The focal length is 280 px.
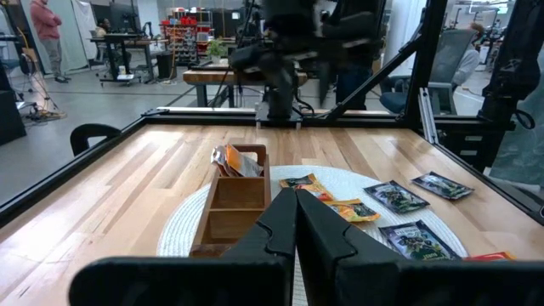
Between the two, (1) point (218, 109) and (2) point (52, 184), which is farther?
(1) point (218, 109)

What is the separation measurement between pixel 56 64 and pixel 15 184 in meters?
2.678

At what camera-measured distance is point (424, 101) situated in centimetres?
68.4

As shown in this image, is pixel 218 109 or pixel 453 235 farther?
pixel 218 109

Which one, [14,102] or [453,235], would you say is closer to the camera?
[453,235]

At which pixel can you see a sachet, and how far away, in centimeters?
(231, 160), 38.7 centimeters

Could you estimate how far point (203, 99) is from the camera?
1469 millimetres

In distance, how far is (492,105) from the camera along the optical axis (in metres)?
0.695

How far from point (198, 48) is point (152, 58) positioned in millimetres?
921

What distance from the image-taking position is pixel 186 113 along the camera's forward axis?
782 mm

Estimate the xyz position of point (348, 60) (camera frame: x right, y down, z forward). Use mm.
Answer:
(95, -122, 354)

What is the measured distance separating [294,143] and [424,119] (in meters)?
0.331

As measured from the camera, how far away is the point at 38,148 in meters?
2.422

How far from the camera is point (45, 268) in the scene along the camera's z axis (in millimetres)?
293

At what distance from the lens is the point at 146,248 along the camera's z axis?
1.054ft

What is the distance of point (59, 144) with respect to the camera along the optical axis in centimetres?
250.0

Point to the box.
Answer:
[234, 204]

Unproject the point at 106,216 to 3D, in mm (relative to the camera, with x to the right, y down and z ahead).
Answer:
(-232, 84, 377)

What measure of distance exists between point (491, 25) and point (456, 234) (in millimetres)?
3729
